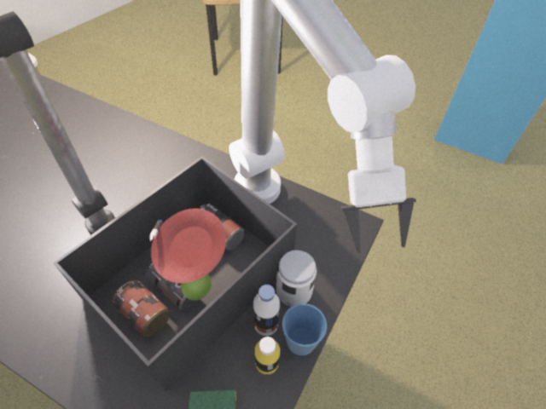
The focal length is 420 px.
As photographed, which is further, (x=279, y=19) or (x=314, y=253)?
(x=314, y=253)

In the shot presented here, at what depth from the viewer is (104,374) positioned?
868 millimetres

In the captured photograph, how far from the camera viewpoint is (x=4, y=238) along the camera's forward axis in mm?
1066

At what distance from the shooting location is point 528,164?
2.110 meters

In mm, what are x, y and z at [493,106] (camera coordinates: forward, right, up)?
(1920, 1009, 447)

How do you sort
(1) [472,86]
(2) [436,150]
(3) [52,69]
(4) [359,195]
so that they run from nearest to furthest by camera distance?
(4) [359,195] < (1) [472,86] < (2) [436,150] < (3) [52,69]

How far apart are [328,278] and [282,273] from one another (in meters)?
0.176

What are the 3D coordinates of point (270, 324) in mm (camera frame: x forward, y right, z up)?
(876, -4, -250)

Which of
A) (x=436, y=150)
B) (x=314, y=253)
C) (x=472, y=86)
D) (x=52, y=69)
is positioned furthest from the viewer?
(x=52, y=69)

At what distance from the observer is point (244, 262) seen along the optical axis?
1031 mm

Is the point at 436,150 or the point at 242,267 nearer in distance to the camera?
the point at 242,267

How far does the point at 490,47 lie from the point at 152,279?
164.6 cm

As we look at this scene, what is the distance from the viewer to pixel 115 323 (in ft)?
3.058

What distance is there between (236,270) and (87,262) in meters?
0.334

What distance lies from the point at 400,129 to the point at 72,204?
5.620 ft

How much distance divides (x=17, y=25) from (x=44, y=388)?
0.684 metres

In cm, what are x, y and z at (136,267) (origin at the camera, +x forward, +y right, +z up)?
(101.7, -33.0, -15.4)

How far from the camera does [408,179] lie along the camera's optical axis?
6.682ft

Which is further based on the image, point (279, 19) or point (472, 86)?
point (472, 86)

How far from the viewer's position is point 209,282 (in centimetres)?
88.0

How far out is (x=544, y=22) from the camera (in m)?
1.591

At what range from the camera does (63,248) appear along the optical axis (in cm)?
105.1

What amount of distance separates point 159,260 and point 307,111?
1629mm
